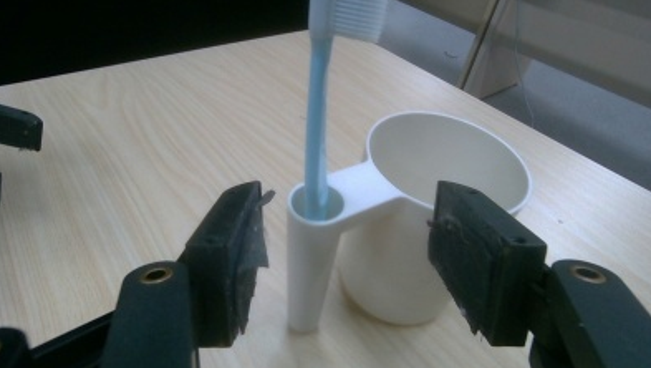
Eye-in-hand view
Operator: Can you tell how far the cup at (390,259) is from the camera?
Robot: 0.170 m
Operator: What is the distance between the camera and the spot at pixel (53,191)?
Robot: 0.252 m
Operator: Estimate the true distance between the spot at pixel (88,42) and the cup at (390,259).
Robot: 0.546 m
